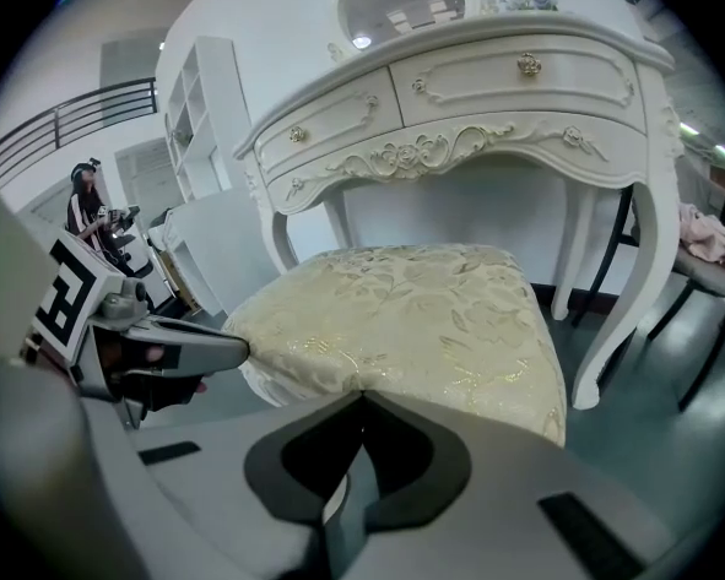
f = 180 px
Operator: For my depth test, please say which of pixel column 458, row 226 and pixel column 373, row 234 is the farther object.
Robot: pixel column 373, row 234
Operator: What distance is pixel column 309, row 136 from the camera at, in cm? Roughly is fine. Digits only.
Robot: 31
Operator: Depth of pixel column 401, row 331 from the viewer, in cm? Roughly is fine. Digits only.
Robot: 12
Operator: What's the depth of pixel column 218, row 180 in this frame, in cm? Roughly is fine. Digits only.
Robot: 127
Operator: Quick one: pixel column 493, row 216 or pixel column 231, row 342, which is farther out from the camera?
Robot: pixel column 493, row 216
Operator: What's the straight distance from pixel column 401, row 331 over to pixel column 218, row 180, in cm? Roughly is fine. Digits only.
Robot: 199
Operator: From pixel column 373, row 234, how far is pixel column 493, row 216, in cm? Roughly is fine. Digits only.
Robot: 52
